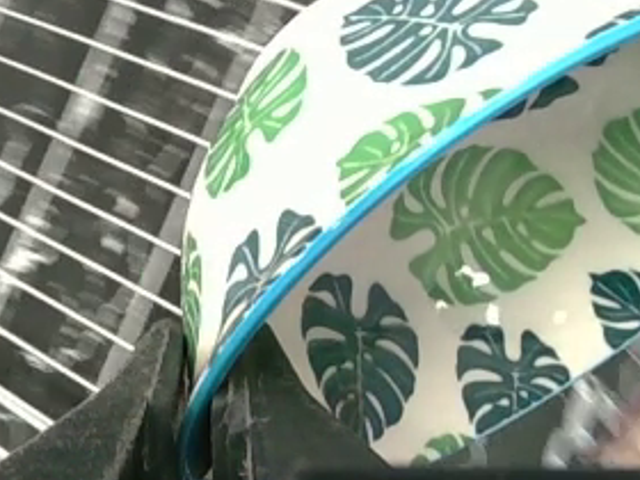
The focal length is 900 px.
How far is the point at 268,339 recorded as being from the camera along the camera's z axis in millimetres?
128

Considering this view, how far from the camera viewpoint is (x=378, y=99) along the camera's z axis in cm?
10.7

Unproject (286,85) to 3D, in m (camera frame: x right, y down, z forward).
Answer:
(-0.005, -0.021, 0.123)

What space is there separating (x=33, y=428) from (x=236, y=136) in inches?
16.31

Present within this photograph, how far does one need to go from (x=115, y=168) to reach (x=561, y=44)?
433 millimetres

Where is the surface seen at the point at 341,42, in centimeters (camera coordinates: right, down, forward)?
(0.3, -2.6, 12.0)

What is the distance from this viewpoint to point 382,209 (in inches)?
7.59

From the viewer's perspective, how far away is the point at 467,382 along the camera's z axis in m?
0.197

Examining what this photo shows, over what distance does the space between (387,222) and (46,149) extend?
379mm

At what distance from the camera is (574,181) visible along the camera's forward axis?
19.1cm

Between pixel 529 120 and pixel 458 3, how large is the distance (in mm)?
79

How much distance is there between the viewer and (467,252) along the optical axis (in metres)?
0.199

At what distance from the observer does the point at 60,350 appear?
498mm

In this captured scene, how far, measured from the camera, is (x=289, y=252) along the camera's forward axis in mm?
103

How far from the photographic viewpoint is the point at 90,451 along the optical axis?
0.086 m

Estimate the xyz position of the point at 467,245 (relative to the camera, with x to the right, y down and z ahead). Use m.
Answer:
(0.032, 0.001, 0.199)

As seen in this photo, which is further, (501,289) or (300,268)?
(501,289)

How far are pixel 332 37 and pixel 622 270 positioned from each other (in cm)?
9.6

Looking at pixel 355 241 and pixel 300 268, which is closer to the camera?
pixel 300 268

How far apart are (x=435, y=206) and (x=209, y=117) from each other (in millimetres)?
314
